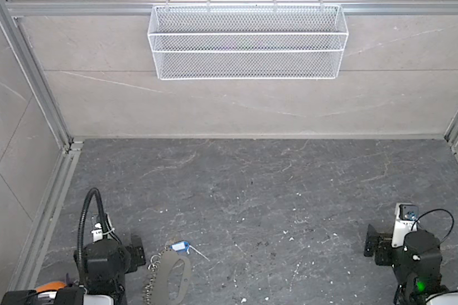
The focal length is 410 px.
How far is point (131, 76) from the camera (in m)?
1.10
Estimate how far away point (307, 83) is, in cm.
111.1
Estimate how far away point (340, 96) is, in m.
1.15
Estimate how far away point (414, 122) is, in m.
1.23
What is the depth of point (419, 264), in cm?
72.1
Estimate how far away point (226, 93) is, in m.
1.14
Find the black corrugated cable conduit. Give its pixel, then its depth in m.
(107, 231), 0.814 m
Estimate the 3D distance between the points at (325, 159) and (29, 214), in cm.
82.7
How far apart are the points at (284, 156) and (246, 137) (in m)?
0.14
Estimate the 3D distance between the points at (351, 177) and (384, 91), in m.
0.26
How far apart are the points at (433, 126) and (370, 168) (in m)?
0.27
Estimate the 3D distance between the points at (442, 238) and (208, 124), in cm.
71.3
